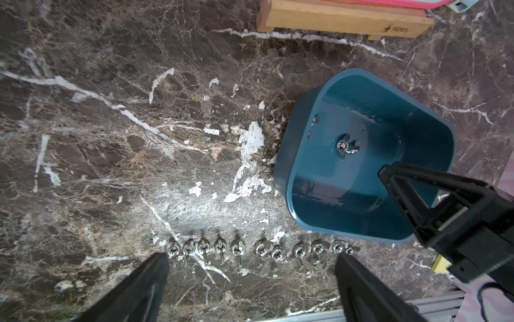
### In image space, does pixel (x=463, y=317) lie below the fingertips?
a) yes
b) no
a) yes

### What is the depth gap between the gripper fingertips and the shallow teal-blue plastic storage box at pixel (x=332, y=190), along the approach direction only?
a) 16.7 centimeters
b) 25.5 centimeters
a) 16.7 centimeters

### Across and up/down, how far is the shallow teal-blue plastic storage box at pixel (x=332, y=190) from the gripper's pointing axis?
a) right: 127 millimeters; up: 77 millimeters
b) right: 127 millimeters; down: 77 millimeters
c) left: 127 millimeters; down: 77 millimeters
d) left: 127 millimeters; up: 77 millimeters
b) right: 127 millimeters; down: 77 millimeters

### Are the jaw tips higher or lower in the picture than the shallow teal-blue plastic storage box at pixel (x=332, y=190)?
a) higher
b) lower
b) lower

